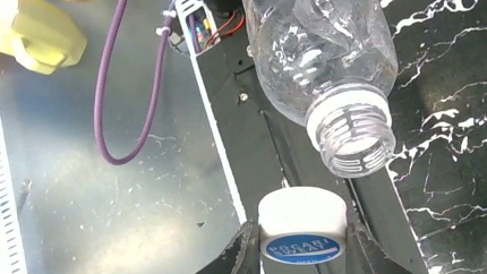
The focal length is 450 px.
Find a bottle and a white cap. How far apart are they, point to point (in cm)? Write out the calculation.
Bottle: at (323, 50), depth ~ 16.7 cm
White cap: at (302, 220), depth ~ 13.6 cm
Difference across the image ~ 6.1 cm
Depth difference = 16.7 - 13.6 = 3.1 cm
Total distance = sqrt(difference across the image**2 + depth difference**2) = sqrt(6.1**2 + 3.1**2) = 6.8 cm
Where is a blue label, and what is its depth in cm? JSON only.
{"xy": [300, 248], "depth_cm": 14.4}
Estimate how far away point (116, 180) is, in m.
0.57
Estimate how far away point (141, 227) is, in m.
0.54
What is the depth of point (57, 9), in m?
0.57
